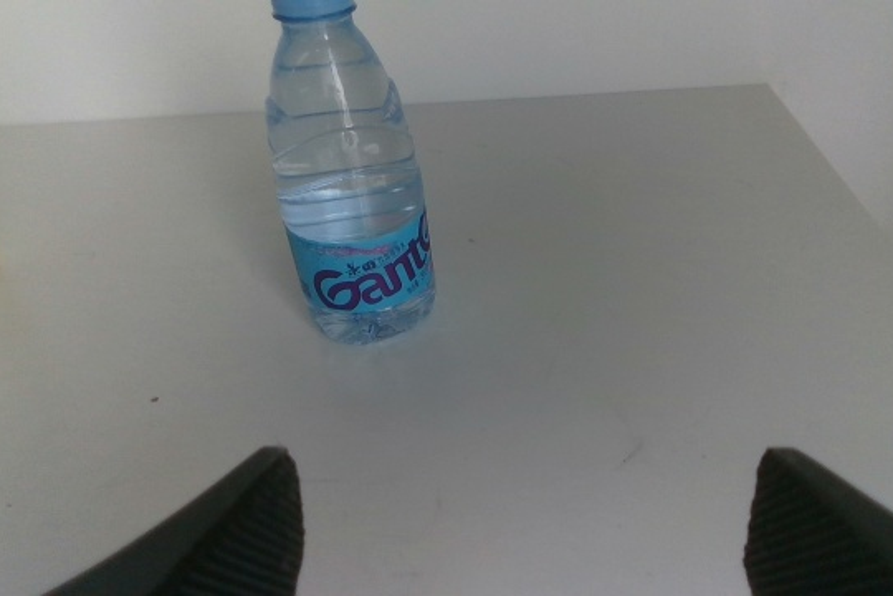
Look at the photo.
I need to center on the bottle at 339,138. Shift left or right? Answer: Left
Find the depth of the bottle at 339,138. I need it in m. Answer: 0.313 m
camera image wise should i go up or down to be aiming at the bottle at 339,138 Answer: Up
